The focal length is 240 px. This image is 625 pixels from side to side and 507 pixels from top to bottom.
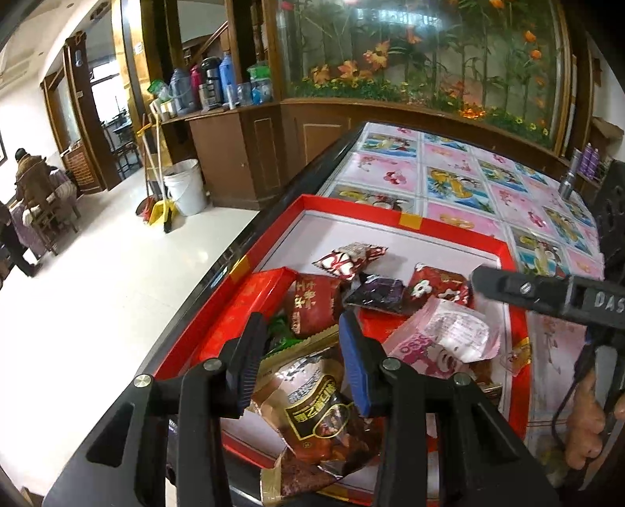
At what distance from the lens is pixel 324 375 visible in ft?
0.394

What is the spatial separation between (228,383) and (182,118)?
1722 mm

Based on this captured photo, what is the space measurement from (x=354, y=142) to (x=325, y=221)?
32.4 centimetres

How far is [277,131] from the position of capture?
134.2 cm

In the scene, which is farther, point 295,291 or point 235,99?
point 235,99

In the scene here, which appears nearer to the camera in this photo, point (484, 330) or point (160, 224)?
point (484, 330)

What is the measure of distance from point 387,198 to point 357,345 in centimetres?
28.5

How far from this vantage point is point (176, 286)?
1202mm

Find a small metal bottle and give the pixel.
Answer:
(568,182)

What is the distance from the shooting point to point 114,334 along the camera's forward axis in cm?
94.9

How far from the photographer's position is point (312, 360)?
13.3cm

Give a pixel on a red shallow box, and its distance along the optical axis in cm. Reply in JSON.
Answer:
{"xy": [392, 215], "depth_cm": 26.0}

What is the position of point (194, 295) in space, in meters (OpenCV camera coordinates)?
(-0.118, 0.042, 0.222)

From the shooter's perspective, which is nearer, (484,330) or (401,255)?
(484,330)

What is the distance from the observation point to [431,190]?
35.1 centimetres

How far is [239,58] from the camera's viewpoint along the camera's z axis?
3.466 feet

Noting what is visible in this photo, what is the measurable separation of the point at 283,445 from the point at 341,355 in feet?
0.240

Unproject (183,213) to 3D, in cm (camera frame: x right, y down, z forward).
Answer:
(-99.3, -31.0, 167.1)

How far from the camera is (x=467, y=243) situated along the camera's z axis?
23.7cm
